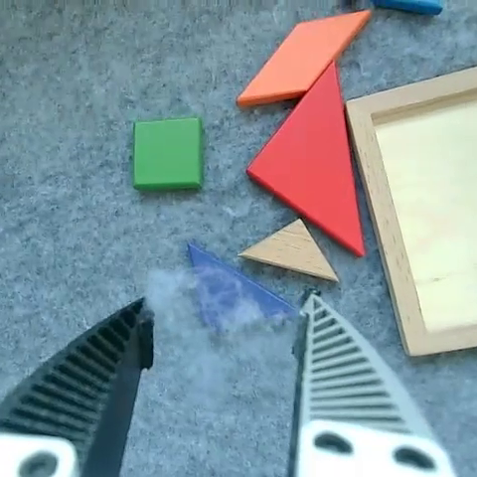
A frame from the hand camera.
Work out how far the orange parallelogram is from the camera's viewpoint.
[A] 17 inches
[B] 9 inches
[B]
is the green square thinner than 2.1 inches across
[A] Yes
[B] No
[A]
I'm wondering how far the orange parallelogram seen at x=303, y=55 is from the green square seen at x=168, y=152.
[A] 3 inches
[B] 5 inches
[A]
